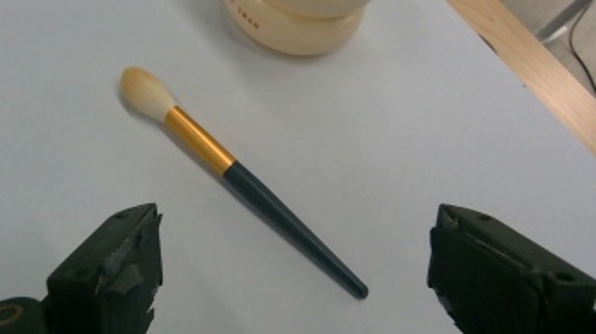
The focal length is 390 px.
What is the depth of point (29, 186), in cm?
19.4
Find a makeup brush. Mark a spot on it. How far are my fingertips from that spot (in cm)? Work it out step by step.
Where the fingertips would meet: pixel (289, 234), depth ≈ 11.2 cm
Makeup brush: pixel (145, 92), depth ≈ 21.2 cm
Ahead = object depth - fingertip depth = 21.2 - 11.2 = 10.0 cm
Right of the fingertips ≈ -7.1 cm
Down from the fingertips ≈ -7.2 cm
Distance = √(ahead² + right² + down²) = √(10.0² + (-7.1)² + (-7.2)²) = 14.2 cm
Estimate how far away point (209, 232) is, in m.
0.208
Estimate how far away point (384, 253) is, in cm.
22.9
